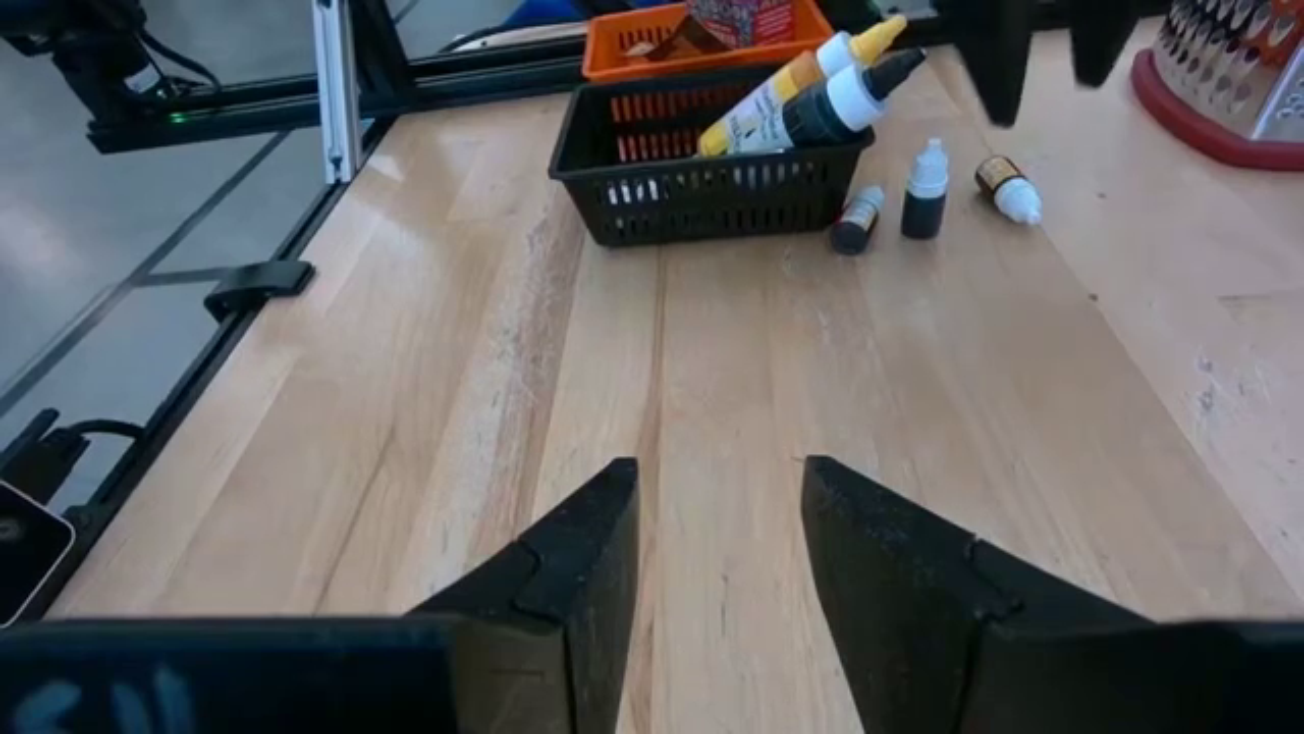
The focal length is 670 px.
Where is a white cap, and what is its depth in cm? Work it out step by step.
Position in the image: (926, 184)
Endpoints: (928, 143), (928, 196)
Span in the image = 196 - 143 = 53 px
Real span ≈ 2.4 cm
Depth = focal length * real span / span in the image = 670 * 2.4 / 53 = 30.3 cm
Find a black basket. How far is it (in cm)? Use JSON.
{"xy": [655, 194], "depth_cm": 33.4}
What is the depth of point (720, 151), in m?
0.35
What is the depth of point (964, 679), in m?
0.06
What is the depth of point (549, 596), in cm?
6.2
